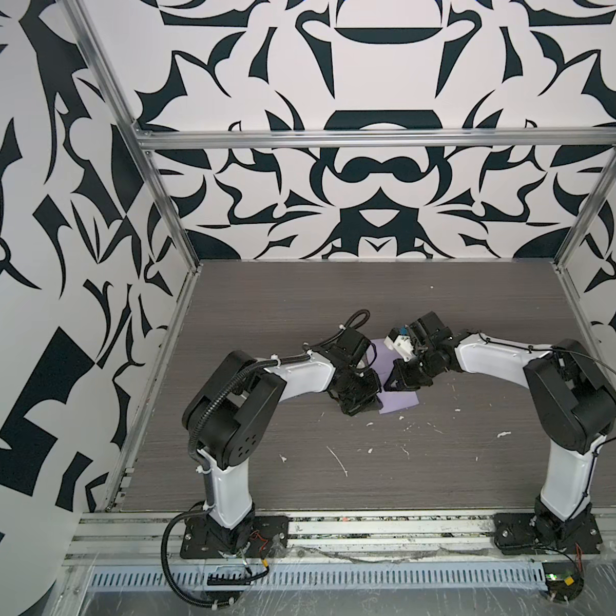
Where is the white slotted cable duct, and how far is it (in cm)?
(125, 576), 71.7 cm
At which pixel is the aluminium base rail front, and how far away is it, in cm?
(98, 538), 76.5 cm
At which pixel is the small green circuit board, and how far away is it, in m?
(565, 579), 0.717 m
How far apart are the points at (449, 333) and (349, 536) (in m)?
0.446
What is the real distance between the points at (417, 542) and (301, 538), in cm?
22.7
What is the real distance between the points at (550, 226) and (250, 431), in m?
1.075
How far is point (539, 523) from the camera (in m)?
0.672
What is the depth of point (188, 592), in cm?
69.2
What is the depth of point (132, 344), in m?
0.969
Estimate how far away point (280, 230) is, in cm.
119.2
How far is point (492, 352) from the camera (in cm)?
63.4
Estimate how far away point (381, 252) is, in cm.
127.3
